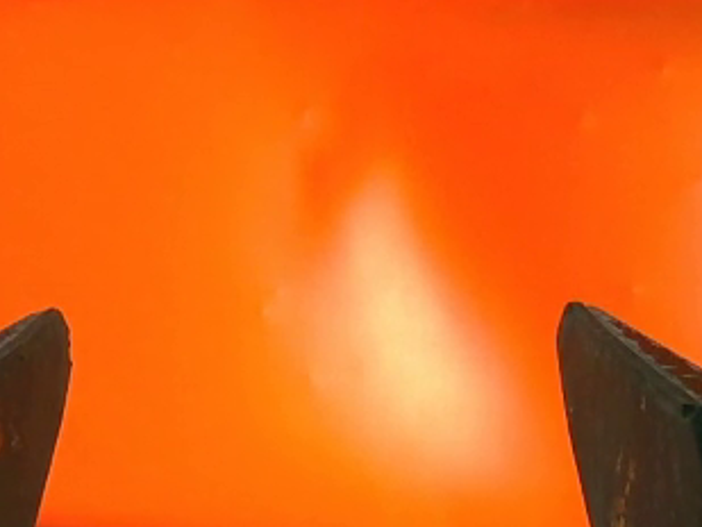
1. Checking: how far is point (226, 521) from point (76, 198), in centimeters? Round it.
12 cm.
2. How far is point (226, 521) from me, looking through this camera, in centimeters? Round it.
32 cm.
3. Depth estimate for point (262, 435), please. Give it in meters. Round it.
0.31 m.
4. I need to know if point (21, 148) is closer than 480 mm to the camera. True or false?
True.
